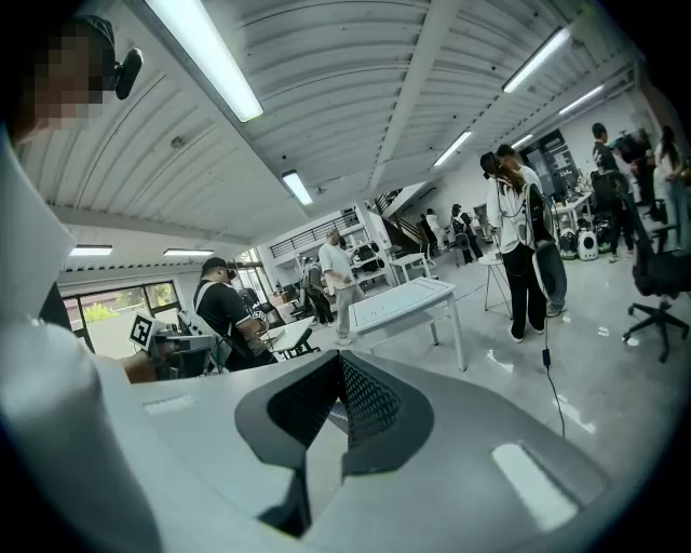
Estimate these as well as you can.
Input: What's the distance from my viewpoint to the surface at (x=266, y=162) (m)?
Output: about 1.763 m
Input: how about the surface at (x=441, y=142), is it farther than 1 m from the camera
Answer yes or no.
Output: yes
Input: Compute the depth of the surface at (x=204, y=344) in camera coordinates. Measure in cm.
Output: about 23.7 cm
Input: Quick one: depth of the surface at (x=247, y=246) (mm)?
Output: about 4219 mm
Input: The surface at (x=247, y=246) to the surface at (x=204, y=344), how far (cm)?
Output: about 475.1 cm
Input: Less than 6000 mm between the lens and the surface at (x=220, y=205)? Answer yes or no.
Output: yes
